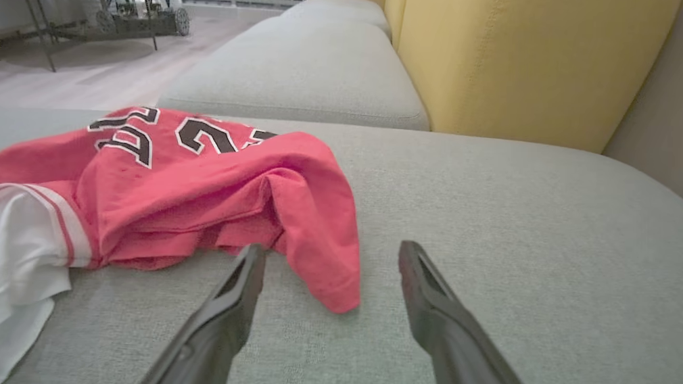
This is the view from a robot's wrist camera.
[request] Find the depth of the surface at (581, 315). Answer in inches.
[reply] 9.1
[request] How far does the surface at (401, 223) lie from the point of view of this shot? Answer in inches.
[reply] 11.1
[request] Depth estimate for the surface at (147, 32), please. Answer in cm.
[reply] 245.9
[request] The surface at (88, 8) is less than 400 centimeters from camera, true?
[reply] yes
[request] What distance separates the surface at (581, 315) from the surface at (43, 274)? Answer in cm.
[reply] 35.5
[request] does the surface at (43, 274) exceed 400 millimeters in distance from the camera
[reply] no
